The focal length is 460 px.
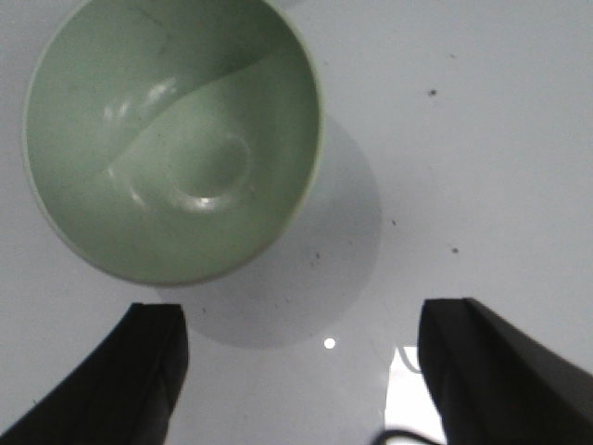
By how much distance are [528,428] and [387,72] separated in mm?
206

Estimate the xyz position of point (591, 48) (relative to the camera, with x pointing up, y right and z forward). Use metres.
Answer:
(0.084, 0.153, 0.236)

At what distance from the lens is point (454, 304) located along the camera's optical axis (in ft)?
0.338

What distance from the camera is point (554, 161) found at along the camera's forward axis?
23.3 cm

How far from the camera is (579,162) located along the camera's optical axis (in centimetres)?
23.2

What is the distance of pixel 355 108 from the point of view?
0.247m

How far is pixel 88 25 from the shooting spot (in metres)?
0.209

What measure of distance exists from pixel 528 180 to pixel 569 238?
0.114 feet

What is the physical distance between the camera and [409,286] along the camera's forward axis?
23.7cm

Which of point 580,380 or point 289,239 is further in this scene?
point 289,239

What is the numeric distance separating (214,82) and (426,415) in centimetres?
20.6

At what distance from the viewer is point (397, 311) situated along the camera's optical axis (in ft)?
0.777

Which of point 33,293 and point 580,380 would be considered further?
point 33,293

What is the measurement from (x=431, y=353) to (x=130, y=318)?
0.217ft

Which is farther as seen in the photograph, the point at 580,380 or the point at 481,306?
the point at 481,306

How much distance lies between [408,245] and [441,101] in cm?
7.8

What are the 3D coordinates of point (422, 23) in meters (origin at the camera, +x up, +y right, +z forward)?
(0.101, 0.069, 0.246)

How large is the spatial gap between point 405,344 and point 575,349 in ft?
0.268

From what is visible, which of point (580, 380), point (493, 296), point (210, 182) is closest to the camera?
point (580, 380)

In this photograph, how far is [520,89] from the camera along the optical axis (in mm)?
238

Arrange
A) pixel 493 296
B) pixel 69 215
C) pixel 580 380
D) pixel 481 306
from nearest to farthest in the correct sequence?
pixel 580 380
pixel 481 306
pixel 69 215
pixel 493 296

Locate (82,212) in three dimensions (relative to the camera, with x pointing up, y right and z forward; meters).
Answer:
(0.000, -0.100, 0.217)

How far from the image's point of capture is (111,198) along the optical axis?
23.4cm
